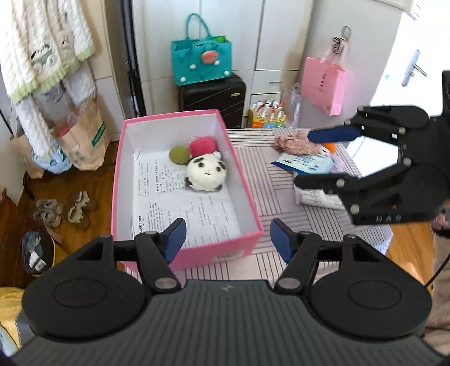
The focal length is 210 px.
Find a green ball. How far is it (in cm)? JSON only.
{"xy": [179, 155], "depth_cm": 45.0}
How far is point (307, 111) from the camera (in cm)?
128.5
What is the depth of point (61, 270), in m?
0.053
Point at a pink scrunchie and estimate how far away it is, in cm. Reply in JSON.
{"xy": [292, 142], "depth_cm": 47.1}
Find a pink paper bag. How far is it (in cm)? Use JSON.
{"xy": [323, 84], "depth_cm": 98.2}
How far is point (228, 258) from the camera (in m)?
0.321
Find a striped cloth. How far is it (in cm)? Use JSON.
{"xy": [304, 225], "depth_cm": 39.4}
